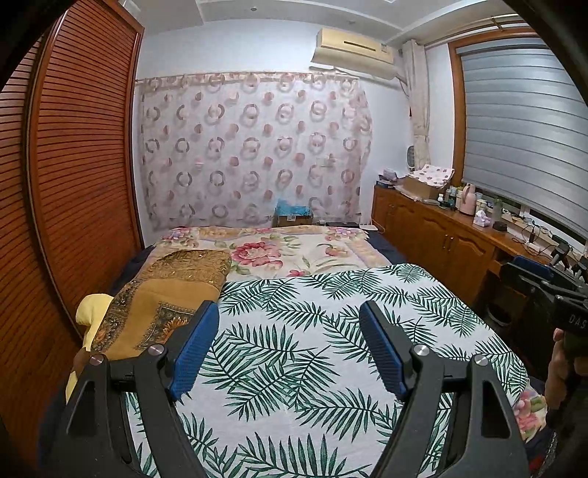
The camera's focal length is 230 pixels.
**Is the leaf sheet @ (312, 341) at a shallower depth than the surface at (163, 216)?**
yes

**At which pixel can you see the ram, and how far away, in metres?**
no ram in this image

